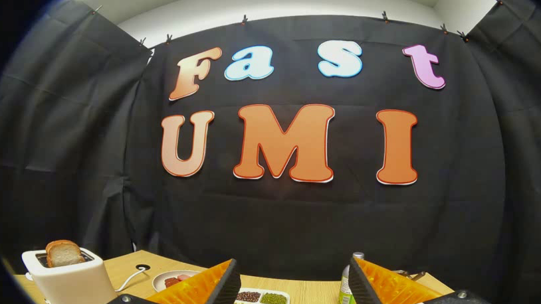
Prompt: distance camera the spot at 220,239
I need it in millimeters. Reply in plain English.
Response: Measured from the camera, the spot at 220,239 is 837 mm away.

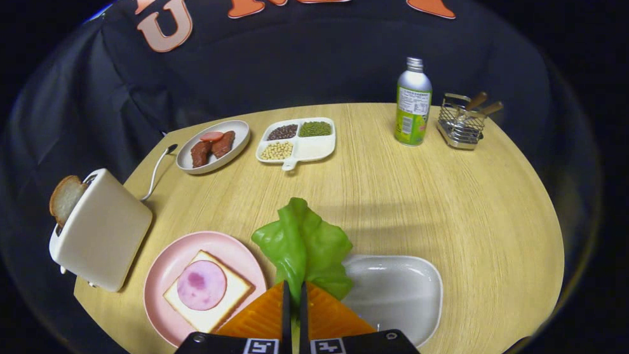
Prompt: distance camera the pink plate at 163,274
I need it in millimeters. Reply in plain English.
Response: Measured from the camera, the pink plate at 163,274 is 217 mm away.

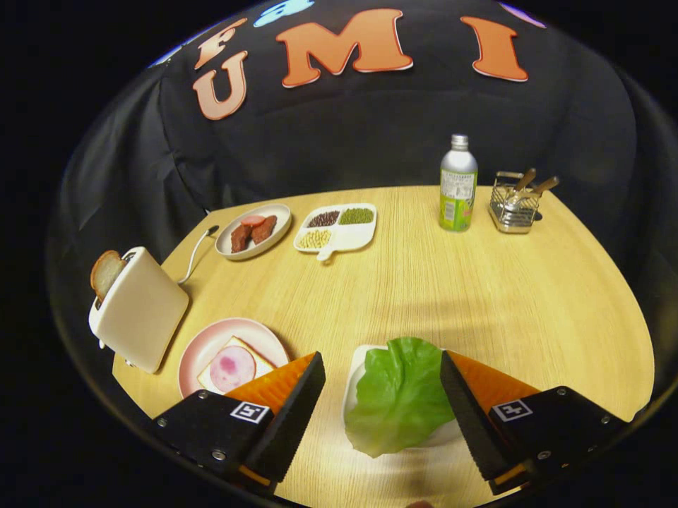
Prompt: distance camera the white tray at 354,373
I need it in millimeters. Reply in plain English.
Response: Measured from the camera, the white tray at 354,373 is 230 mm away.

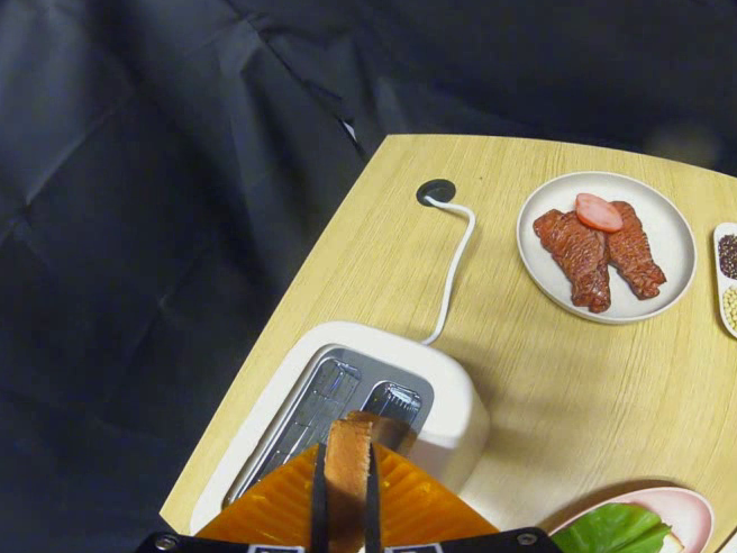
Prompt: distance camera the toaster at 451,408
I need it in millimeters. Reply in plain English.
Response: Measured from the camera, the toaster at 451,408 is 170 mm away.

